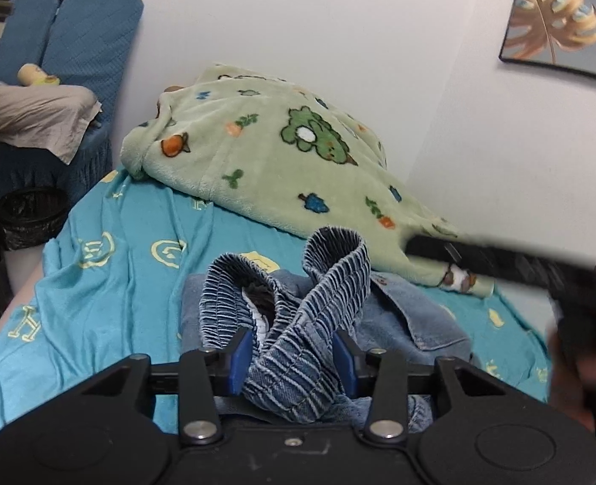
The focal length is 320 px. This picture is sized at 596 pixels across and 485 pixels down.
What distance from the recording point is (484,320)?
20.99 inches

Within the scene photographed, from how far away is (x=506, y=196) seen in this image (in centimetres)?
83.4

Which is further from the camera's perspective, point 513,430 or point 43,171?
point 43,171

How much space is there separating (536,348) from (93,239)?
32.21 inches

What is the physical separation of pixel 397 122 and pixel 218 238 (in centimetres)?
103.9

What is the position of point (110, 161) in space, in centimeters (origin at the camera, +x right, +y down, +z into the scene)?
(-64.9, -29.0, 93.4)

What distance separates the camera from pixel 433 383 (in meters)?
0.088

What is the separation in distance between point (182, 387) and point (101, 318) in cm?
23.2

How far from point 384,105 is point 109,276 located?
118.9 cm

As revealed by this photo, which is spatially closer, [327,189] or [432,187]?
[327,189]

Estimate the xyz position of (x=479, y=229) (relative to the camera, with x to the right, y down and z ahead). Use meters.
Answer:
(0.601, -0.052, 0.922)

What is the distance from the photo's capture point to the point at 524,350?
48.8 cm

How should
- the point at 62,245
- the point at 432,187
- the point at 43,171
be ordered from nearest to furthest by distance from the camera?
the point at 62,245, the point at 43,171, the point at 432,187

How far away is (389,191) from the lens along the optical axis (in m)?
0.725

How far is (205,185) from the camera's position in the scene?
54.0cm

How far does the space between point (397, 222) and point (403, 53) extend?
861 mm

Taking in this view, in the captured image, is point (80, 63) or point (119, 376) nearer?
point (119, 376)

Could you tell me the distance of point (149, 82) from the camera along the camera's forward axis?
3.052 ft

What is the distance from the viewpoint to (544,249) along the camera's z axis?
0.672 metres

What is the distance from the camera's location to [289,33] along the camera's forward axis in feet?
3.146

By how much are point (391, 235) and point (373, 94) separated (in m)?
0.777

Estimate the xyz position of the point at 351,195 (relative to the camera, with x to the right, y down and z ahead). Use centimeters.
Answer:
(10.8, -9.5, 62.8)

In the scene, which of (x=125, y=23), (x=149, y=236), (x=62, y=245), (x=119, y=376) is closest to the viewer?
(x=119, y=376)
